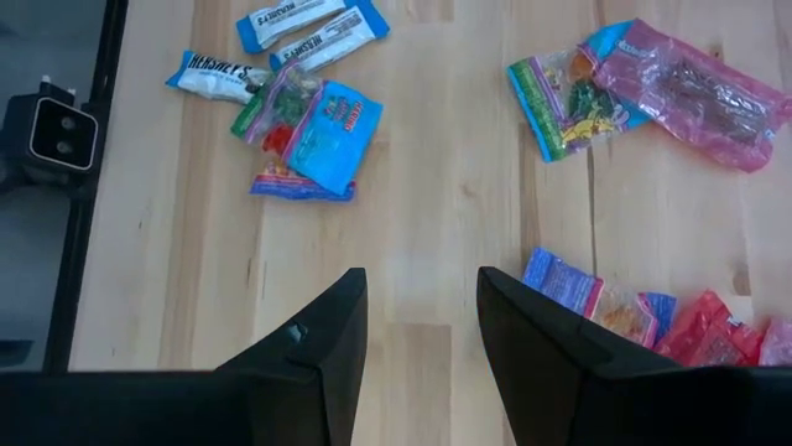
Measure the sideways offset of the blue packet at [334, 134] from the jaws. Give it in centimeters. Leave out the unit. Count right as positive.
-5.1

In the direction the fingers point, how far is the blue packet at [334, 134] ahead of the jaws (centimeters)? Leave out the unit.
18.0

